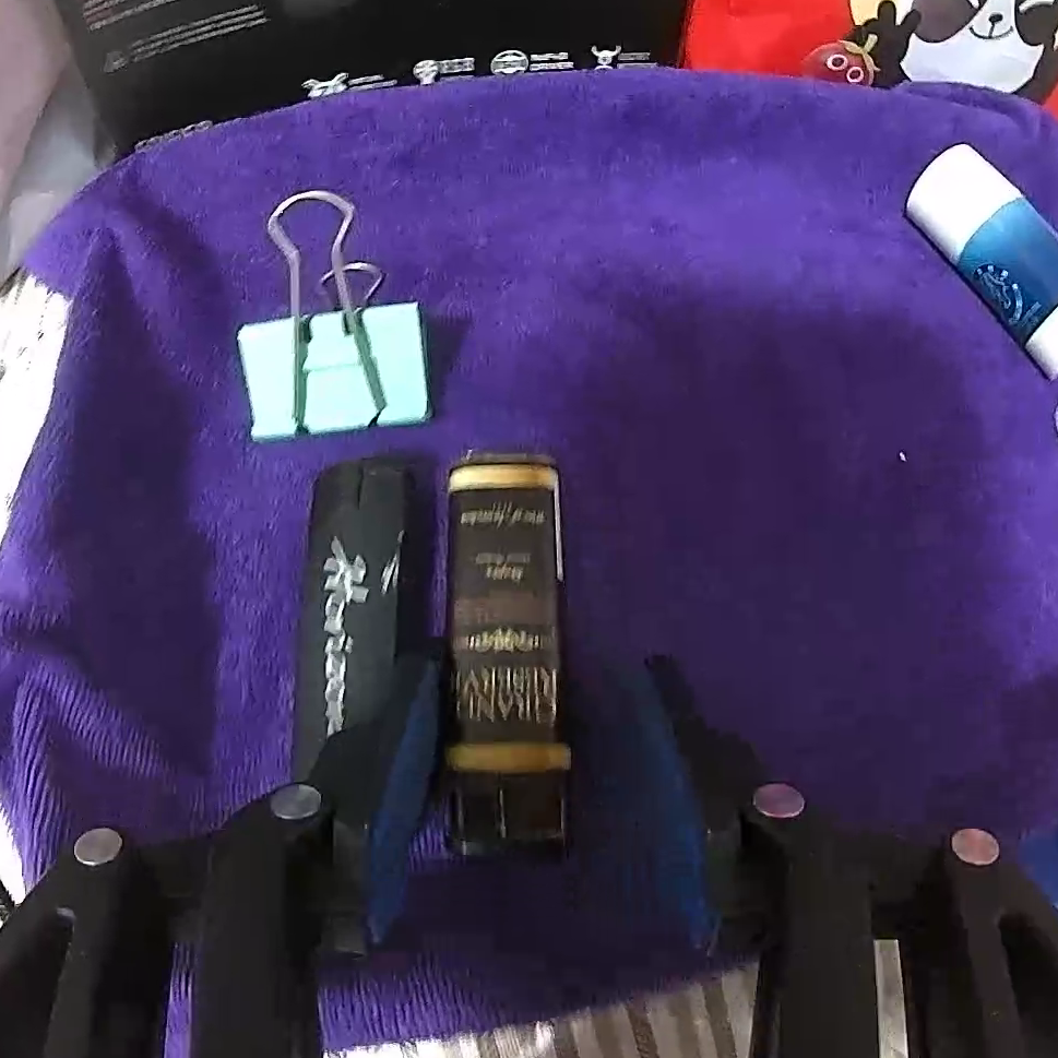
Input: Say the mint binder clip is blown leftward. Does it drift toward the edge or the middle of the image?
Output: the edge
Input: Cropping steadily from the right border, which object starts losing pixels first: the gold-trimmed black lighter or the mint binder clip?
Output: the gold-trimmed black lighter
Input: Moving your eyes upward from the bottom of the picture, which do you hit first: the mint binder clip or the gold-trimmed black lighter?
Output: the gold-trimmed black lighter
Input: Which vertical edge of the frame is not the closest one to the purple towel at (x=765, y=424), right or left?
Output: left
Input: Where should a text box go to avoid covering the purple towel at (x=765, y=424), left or right?
Output: left
